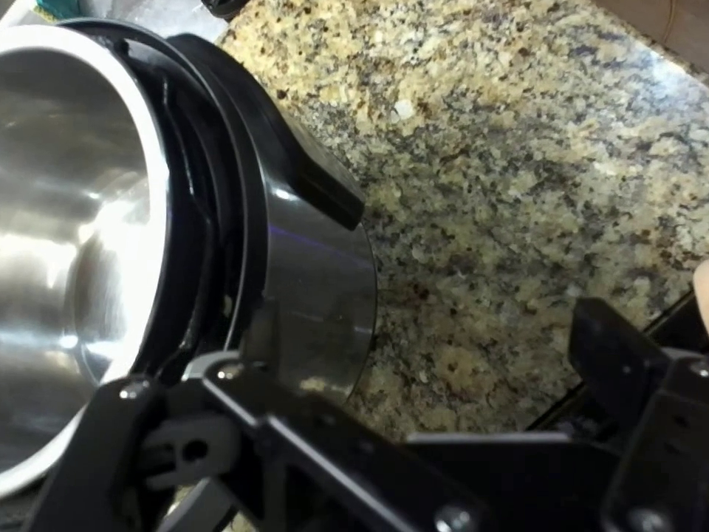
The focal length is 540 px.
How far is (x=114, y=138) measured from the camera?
283mm

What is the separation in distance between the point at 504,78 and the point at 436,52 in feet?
0.177

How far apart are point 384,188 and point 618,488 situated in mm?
323

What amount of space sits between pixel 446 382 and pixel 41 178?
270 millimetres

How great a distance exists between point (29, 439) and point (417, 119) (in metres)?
0.307

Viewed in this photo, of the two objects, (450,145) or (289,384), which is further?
(450,145)

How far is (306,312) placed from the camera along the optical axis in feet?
0.812

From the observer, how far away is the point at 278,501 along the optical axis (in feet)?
0.319

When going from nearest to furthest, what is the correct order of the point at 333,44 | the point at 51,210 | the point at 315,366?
the point at 315,366 → the point at 51,210 → the point at 333,44

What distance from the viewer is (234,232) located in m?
0.203

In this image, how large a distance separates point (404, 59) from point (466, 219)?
13.2cm

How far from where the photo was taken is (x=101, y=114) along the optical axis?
0.263m

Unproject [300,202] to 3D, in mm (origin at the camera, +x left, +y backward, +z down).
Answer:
(25, -248, -29)

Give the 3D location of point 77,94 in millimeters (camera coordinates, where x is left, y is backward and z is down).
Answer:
(130, -249, -81)

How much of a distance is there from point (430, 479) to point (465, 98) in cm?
34.2

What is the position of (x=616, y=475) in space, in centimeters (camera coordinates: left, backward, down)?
(-3.7, -7.9, 3.0)

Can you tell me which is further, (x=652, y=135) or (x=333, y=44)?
(x=333, y=44)

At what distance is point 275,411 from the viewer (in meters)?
0.096

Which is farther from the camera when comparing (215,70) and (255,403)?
(215,70)

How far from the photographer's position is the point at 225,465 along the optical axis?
11.4cm

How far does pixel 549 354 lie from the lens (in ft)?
1.091

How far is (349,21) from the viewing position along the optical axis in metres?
0.423

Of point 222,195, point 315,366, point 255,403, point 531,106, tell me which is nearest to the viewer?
point 255,403
